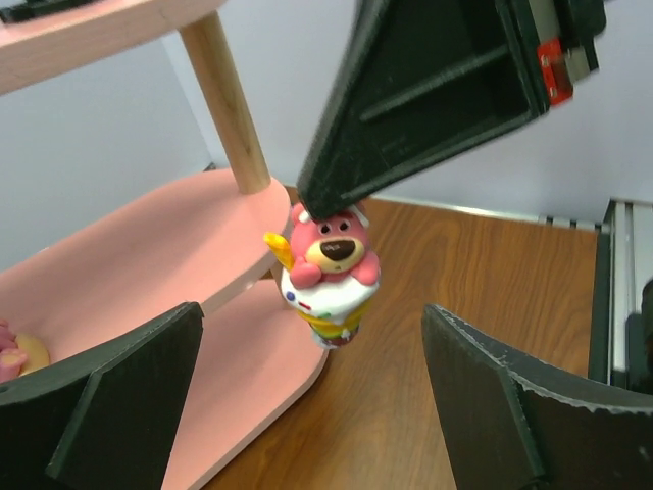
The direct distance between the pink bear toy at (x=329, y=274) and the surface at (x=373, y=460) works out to 27.4 cm.
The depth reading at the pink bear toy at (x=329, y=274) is 15.1 cm.
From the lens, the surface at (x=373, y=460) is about 35.4 cm away.
